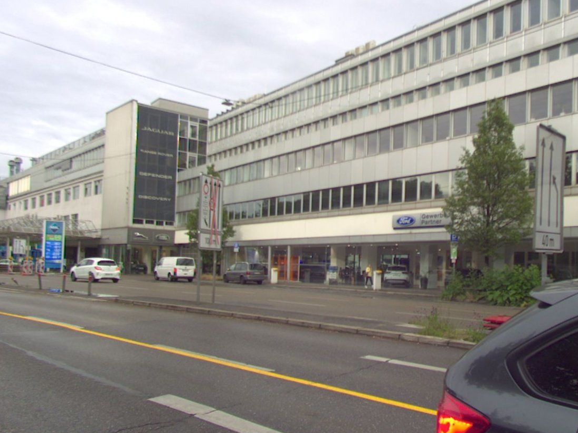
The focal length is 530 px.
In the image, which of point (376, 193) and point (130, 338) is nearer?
point (130, 338)

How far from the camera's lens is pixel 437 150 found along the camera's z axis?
31455 mm

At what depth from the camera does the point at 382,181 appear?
35092 mm

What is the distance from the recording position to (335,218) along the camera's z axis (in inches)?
1526

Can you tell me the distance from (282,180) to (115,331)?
34914 mm

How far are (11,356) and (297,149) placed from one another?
3678cm

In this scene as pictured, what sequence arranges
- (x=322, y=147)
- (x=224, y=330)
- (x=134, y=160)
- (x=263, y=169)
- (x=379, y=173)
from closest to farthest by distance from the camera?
(x=224, y=330)
(x=379, y=173)
(x=322, y=147)
(x=263, y=169)
(x=134, y=160)

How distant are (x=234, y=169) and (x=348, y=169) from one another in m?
17.4

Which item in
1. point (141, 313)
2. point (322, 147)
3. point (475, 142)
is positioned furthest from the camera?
point (322, 147)

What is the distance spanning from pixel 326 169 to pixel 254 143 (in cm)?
1855

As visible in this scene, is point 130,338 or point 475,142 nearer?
point 130,338

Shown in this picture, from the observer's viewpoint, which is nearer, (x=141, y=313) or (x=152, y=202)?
(x=141, y=313)

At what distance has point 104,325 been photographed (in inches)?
476

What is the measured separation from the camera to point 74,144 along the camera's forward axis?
78.0 meters

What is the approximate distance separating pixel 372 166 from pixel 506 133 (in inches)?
468

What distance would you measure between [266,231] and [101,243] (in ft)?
91.4

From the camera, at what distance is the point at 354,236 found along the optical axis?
36.9 m

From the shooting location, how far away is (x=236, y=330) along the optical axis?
35.1 feet

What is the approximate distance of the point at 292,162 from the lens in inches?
1896

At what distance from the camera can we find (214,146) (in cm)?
6523

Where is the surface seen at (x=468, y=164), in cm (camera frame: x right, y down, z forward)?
(861, -246, 2475)

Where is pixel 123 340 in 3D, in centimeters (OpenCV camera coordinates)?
(-292, 214, 955)

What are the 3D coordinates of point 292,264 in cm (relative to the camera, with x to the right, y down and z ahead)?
(35, 398, 4459)
